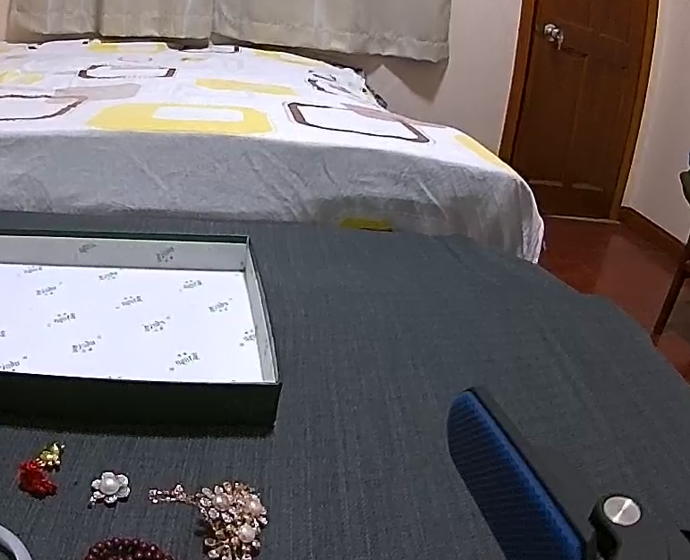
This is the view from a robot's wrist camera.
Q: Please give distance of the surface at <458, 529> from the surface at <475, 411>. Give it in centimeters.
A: ~21.4 cm
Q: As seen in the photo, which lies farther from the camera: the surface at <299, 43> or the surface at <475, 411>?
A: The farther one is the surface at <299, 43>.
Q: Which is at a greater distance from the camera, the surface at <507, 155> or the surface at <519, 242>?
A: the surface at <507, 155>
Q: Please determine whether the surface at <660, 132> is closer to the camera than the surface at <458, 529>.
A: No.
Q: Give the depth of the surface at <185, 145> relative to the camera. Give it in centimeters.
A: Around 65.0 cm.
